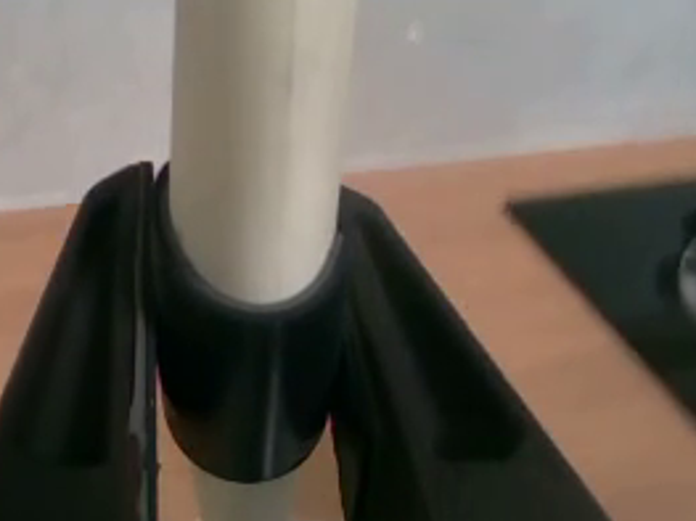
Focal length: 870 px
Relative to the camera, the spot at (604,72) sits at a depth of 85.3 cm.
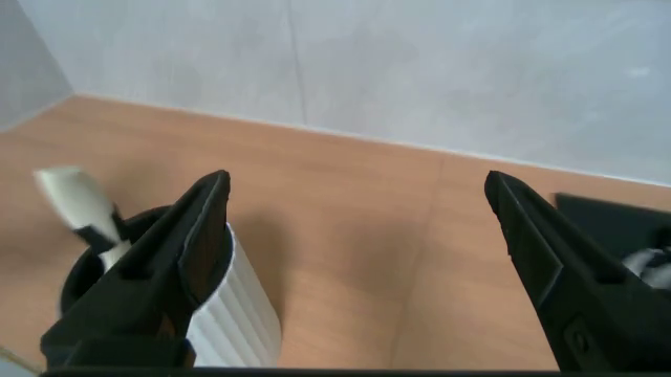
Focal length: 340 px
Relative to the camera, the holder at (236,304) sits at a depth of 29.0 cm.
